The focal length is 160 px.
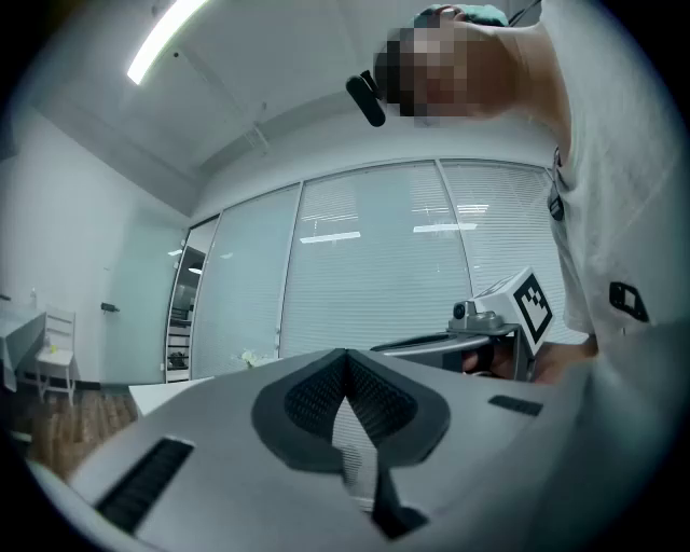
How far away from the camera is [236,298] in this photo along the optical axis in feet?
3.723

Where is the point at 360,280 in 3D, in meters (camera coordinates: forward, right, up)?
(0.915, 0.073, -0.030)

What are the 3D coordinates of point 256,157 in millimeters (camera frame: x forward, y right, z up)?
(1716, -1217, 1566)

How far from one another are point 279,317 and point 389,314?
0.675 meters

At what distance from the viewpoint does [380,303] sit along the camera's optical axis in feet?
2.791

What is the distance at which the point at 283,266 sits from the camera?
108.6cm

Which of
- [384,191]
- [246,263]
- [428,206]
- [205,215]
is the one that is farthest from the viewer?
[205,215]

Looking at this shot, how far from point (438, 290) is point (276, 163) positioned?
1.958m

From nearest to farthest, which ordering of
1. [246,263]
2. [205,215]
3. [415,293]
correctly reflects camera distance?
[415,293] < [246,263] < [205,215]

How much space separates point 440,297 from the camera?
2.550ft

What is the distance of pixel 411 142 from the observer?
1110 millimetres

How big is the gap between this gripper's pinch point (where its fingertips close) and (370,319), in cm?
76.0

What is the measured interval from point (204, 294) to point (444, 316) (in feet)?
6.441

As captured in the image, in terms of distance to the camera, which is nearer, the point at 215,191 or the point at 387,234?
the point at 387,234

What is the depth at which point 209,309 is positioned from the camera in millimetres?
1201

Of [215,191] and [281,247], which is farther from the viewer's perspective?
[215,191]

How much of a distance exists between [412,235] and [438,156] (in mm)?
766

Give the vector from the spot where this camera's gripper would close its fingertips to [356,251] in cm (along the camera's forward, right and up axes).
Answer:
(86.3, 4.4, 19.8)

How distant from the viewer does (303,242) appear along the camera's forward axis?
1.099 metres

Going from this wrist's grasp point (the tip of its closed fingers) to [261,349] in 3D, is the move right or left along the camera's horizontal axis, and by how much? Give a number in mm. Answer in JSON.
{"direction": "left", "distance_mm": 581}

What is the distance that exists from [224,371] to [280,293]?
820mm

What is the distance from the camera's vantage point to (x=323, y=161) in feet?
4.234

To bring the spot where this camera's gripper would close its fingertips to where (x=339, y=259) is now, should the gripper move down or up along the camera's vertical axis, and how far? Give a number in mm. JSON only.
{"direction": "up", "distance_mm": 153}

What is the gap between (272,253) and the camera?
114.9 cm

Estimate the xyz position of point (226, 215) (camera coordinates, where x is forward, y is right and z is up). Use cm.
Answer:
(152.7, -136.1, 68.3)

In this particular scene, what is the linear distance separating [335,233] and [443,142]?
48.54 inches

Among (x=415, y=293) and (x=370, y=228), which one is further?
(x=370, y=228)
